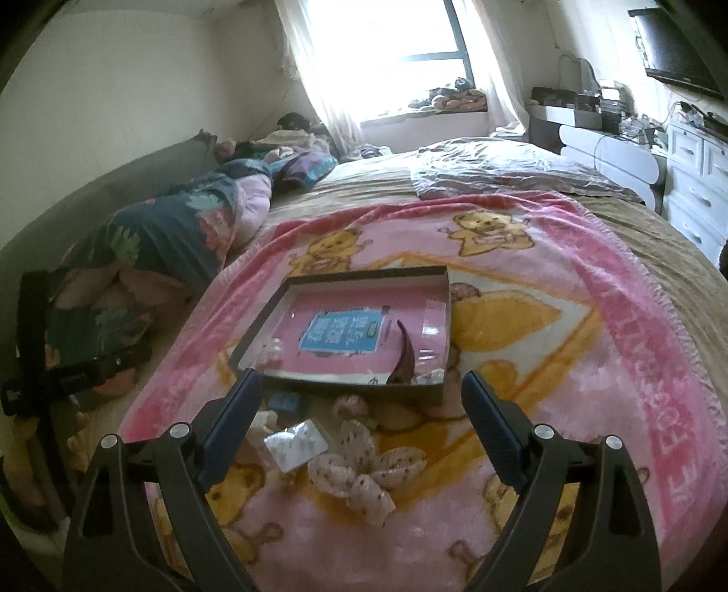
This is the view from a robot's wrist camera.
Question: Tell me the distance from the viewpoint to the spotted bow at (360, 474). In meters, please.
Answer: I'd estimate 0.228 m.

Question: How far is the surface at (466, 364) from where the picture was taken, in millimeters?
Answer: Close to 321 mm.

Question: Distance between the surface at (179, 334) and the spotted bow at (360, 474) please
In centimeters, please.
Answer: The distance is about 51.3 cm.

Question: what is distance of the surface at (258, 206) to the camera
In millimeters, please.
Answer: Estimated at 928 mm.

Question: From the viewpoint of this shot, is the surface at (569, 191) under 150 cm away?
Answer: Yep

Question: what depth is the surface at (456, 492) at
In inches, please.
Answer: It's about 7.9 in away.

